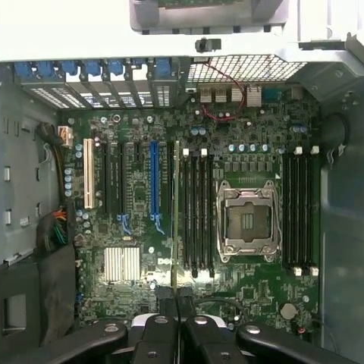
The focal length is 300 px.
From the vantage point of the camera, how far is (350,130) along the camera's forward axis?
324 mm

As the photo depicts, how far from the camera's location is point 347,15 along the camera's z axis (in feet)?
1.33

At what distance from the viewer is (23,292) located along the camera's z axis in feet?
0.80

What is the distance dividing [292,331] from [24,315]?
0.32m

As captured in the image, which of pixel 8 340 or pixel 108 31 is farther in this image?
pixel 108 31

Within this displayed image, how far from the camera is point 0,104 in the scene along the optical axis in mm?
242

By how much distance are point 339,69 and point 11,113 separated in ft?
0.95

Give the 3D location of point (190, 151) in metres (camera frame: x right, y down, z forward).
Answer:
(0.010, -0.038, 0.370)

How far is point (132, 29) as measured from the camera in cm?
39.1

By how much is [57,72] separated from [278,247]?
31.6cm

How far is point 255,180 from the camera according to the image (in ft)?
1.25

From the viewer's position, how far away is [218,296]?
38.1 centimetres

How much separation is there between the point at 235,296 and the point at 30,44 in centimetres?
35.0

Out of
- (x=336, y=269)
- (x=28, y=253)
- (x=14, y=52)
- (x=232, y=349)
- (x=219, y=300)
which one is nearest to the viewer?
(x=232, y=349)

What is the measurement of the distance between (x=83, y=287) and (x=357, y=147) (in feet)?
1.16

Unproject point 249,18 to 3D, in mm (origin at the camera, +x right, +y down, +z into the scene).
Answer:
(88, -213, 395)

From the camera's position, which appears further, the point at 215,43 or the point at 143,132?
the point at 143,132

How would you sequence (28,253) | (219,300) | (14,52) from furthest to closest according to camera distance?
1. (219,300)
2. (28,253)
3. (14,52)

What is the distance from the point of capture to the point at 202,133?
0.37m

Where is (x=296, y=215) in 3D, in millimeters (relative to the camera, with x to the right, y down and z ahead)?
(141, 41, 381)

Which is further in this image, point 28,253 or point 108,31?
point 108,31

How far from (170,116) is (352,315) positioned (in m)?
0.30

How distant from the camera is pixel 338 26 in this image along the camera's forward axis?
1.324 ft
